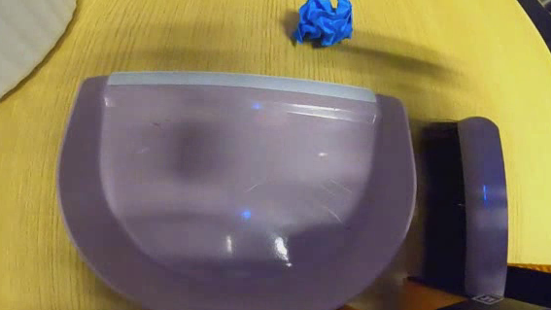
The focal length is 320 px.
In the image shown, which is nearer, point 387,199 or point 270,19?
point 387,199

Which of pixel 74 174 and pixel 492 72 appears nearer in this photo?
pixel 74 174

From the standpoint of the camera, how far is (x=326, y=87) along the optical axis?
7.01 inches

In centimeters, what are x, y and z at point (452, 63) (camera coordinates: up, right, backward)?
(10.8, 17.4, -26.0)

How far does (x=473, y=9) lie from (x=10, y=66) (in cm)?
49.1

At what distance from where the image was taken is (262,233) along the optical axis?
15.8 centimetres

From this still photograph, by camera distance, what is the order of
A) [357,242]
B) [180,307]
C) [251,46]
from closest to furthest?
1. [180,307]
2. [357,242]
3. [251,46]

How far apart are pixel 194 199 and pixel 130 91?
82mm

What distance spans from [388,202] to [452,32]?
0.255 m

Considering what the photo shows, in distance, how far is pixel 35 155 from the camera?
0.168m

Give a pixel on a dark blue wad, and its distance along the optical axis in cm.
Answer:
(325, 20), 20.9 cm

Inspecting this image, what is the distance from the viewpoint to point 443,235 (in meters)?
0.199

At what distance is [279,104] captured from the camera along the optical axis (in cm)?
17.5

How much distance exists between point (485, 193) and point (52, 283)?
0.926 feet

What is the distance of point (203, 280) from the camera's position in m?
0.140

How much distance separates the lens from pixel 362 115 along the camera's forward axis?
182mm

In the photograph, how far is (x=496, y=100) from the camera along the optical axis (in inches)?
10.27

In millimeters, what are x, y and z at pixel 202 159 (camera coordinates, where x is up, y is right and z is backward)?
(-3, -40, -166)

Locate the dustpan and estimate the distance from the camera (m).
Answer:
(236, 183), 0.166 m
